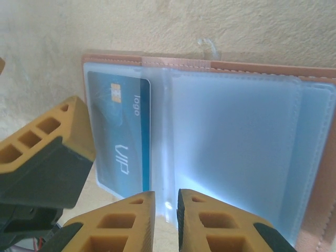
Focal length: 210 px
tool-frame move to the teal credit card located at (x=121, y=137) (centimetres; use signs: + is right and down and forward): -3.0, -0.7, +4.3
